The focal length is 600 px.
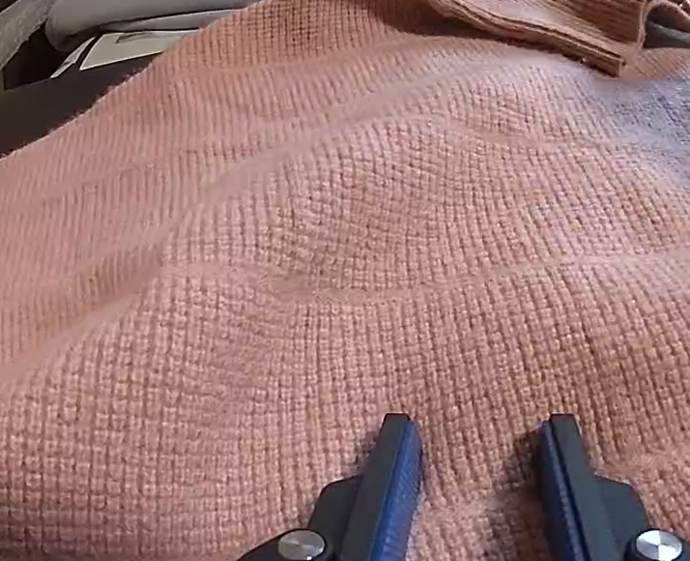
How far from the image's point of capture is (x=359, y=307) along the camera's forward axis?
145mm

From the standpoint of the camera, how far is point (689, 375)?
0.374 ft

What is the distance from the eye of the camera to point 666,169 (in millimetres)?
176

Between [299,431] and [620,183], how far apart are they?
124mm

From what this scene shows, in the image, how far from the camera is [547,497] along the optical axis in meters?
0.098

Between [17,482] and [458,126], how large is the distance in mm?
168

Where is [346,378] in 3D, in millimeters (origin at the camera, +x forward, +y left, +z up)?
(131, 0, -22)

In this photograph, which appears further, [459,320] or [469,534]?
[459,320]

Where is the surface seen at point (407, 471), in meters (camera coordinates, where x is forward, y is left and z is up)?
(0.105, -0.011, -0.035)

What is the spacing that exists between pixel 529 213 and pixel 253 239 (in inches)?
3.02

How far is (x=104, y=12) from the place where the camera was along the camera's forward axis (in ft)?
2.068

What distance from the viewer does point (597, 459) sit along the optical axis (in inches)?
4.29

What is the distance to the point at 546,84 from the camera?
220 mm

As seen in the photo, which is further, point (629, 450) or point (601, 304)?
point (601, 304)

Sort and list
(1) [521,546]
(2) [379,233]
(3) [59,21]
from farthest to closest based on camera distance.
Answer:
(3) [59,21] → (2) [379,233] → (1) [521,546]

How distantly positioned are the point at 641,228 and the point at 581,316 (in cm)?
4.6

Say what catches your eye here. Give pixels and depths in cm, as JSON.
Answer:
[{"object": "pink knitted sweater", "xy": [490, 219], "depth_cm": 16.2}]

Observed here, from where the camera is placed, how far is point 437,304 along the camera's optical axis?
142 millimetres
